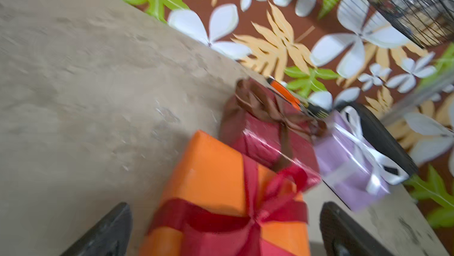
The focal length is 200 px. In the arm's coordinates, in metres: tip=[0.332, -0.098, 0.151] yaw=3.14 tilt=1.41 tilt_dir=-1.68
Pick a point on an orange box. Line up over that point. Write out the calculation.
Orange box: pixel (207, 180)
Spot straight below the gripper: (178, 254)
Error right in the picture ≈ 0.015 m
Error up in the picture ≈ 0.052 m
Picture right, in the arm's axes = (cos(yaw), sin(yaw)) = (cos(3.14), sin(3.14)) = (-1.000, 0.002)
Picture up, in the arm's axes = (-sin(yaw), cos(yaw)) = (-0.002, -1.000)
Move = error right · picture right + error up · picture up = 0.015 · (-1.000, 0.002) + 0.052 · (-0.002, -1.000) = (-0.015, -0.052) m
New position = tip + move = (0.332, -0.098) + (-0.015, -0.052) = (0.317, -0.150) m
Distance to move = √((-0.015)² + (-0.052)²) = 0.054 m
Lined up before moving (within 0.02 m)? 0.054 ≥ 0.02, so no
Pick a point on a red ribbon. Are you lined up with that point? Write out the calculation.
Red ribbon: pixel (225, 252)
Spot straight below the gripper: (178, 254)
Error right in the picture ≈ 0.019 m
Error up in the picture ≈ -0.002 m
Picture right, in the arm's axes = (cos(yaw), sin(yaw)) = (cos(3.14), sin(3.14)) = (-1.000, 0.002)
Picture up, in the arm's axes = (-sin(yaw), cos(yaw)) = (-0.002, -1.000)
Move = error right · picture right + error up · picture up = 0.019 · (-1.000, 0.002) + (-0.002) · (-0.002, -1.000) = (-0.019, 0.002) m
New position = tip + move = (0.332, -0.098) + (-0.019, 0.002) = (0.313, -0.096) m
Distance to move = √((-0.019)² + 0.002²) = 0.019 m
Lined up (within 0.02 m)? 0.019 < 0.02, so yes
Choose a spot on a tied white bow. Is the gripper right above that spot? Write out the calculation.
Tied white bow: pixel (386, 171)
Spot straight below the gripper: (178, 254)
Error right in the picture ≈ 0.369 m
Error up in the picture ≈ 0.175 m
Picture right, in the arm's axes = (cos(yaw), sin(yaw)) = (cos(3.14), sin(3.14)) = (-1.000, 0.002)
Picture up, in the arm's axes = (-sin(yaw), cos(yaw)) = (-0.002, -1.000)
Move = error right · picture right + error up · picture up = 0.369 · (-1.000, 0.002) + 0.175 · (-0.002, -1.000) = (-0.369, -0.174) m
New position = tip + move = (0.332, -0.098) + (-0.369, -0.174) = (-0.037, -0.272) m
Distance to move = √((-0.369)² + (-0.174)²) = 0.408 m
Lined up (within 0.02 m)? 0.408 ≥ 0.02, so no
